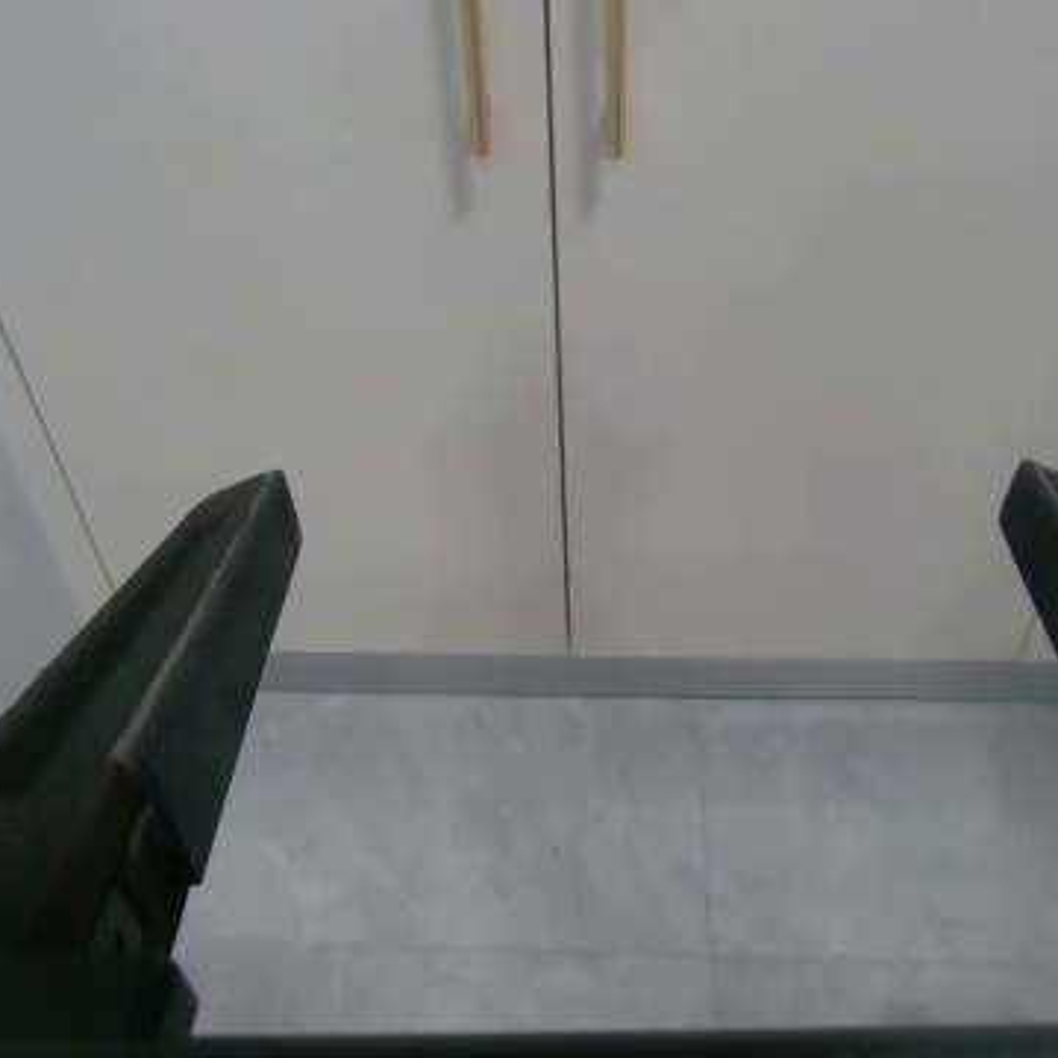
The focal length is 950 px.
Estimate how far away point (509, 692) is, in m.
1.021
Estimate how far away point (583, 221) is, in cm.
64.2
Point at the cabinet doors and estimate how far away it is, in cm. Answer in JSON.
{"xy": [545, 295], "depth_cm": 67.8}
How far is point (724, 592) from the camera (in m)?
0.852
